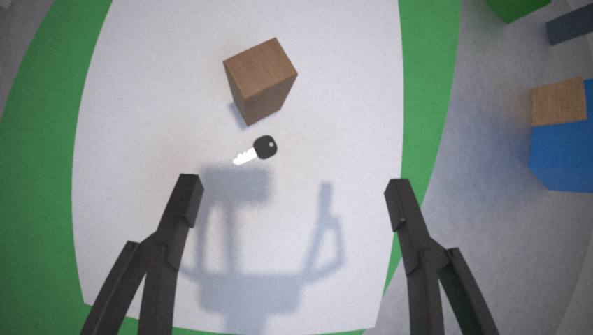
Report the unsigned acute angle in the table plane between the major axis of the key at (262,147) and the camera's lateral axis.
Approx. 25 degrees.
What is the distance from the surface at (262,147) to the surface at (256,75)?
Approx. 10.0 cm.
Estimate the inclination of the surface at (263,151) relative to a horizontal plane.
Approx. 0 degrees.
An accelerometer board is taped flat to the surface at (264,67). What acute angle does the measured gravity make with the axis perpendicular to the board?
Approx. 0 degrees.
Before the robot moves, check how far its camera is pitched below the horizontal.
Approx. 80 degrees.
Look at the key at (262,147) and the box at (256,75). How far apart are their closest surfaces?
Approx. 1.4 cm.
